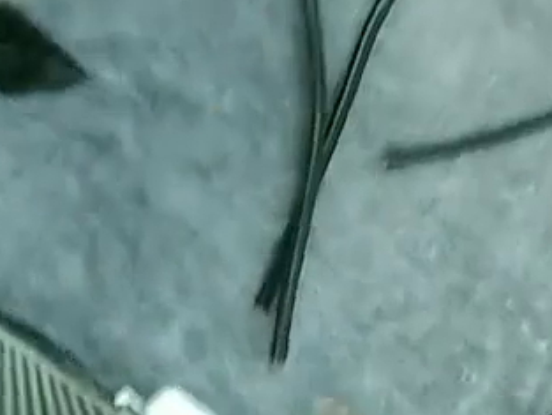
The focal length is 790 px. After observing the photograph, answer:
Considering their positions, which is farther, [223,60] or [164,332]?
[223,60]

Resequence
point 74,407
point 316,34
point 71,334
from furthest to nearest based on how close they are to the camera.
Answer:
point 316,34 → point 71,334 → point 74,407

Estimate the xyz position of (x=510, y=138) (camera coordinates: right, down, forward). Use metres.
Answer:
(0.076, -0.023, 0.255)

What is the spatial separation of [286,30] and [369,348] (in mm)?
104

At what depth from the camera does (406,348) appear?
0.238 m

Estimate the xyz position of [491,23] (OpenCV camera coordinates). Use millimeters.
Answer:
(72, -62, 266)

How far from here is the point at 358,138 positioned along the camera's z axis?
0.253m

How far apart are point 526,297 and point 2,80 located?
0.159m

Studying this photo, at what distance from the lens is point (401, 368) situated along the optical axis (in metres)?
0.237

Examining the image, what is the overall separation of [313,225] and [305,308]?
0.026 meters

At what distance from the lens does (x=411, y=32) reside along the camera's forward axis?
263mm

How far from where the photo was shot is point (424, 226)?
0.811 ft

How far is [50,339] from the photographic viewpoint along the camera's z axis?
23.5 cm

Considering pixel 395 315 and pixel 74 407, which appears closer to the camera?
pixel 74 407

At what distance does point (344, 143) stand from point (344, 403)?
0.265ft

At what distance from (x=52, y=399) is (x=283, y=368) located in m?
0.102

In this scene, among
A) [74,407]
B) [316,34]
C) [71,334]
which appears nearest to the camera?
[74,407]

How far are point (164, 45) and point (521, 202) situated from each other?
0.122 meters

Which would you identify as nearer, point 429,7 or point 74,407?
point 74,407

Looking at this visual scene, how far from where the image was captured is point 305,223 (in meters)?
0.237

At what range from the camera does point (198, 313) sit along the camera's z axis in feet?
0.781

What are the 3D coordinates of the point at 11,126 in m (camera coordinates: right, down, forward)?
(-0.075, -0.023, 0.249)

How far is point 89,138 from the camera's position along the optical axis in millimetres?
249
